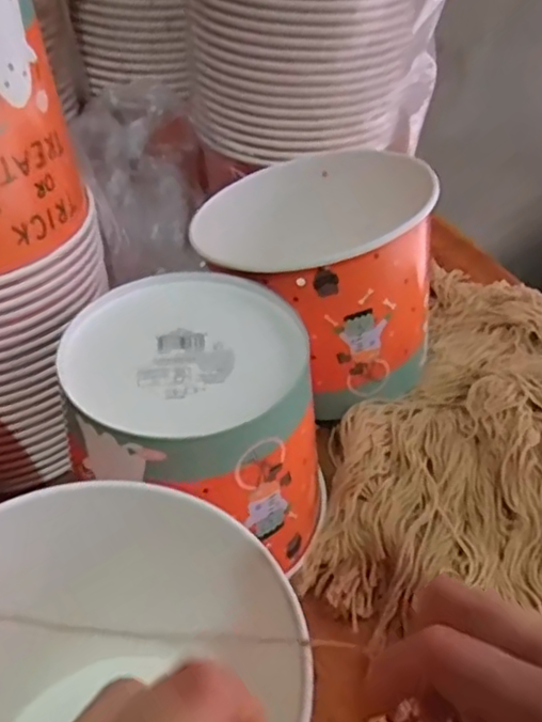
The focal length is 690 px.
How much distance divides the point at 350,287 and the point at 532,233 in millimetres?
1307

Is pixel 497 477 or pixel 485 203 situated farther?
pixel 485 203

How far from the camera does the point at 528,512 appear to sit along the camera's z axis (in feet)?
1.33

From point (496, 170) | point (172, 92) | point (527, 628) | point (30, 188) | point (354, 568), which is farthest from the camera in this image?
point (496, 170)

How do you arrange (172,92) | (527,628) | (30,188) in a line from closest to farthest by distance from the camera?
(527,628)
(30,188)
(172,92)

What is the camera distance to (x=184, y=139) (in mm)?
617

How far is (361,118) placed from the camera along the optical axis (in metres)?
0.52

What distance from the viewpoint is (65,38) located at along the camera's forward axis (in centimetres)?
55.6

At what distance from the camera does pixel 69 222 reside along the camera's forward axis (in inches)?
15.70

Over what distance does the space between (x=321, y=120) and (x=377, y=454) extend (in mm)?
259

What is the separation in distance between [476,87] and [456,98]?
0.04m

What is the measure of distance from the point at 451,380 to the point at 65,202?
28.6cm

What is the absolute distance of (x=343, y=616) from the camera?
39.0 cm

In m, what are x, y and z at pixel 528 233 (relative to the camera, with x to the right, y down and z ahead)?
(0.585, -0.288, 1.571)

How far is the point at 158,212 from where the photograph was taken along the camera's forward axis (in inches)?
23.19

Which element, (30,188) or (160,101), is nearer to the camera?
(30,188)

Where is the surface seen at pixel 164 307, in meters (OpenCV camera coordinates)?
(-0.060, -0.030, 0.394)

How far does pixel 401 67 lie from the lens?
0.51m

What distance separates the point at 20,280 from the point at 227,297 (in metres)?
0.11

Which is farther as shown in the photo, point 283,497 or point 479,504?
point 479,504

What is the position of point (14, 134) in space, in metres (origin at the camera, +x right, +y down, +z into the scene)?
(-0.126, -0.111, 0.347)

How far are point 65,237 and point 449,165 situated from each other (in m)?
1.26

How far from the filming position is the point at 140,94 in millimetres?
592
